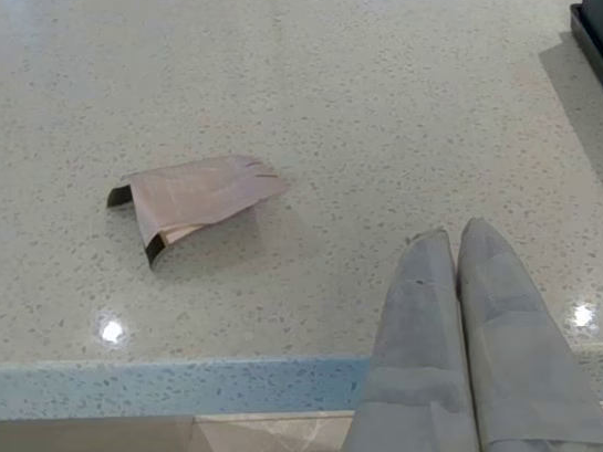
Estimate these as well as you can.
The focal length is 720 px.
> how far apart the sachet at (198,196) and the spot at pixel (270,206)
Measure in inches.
1.5 inches
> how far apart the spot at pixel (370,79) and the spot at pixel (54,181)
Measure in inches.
8.2 inches
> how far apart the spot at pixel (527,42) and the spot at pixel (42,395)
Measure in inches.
15.5 inches
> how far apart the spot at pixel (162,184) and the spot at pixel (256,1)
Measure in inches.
10.0 inches
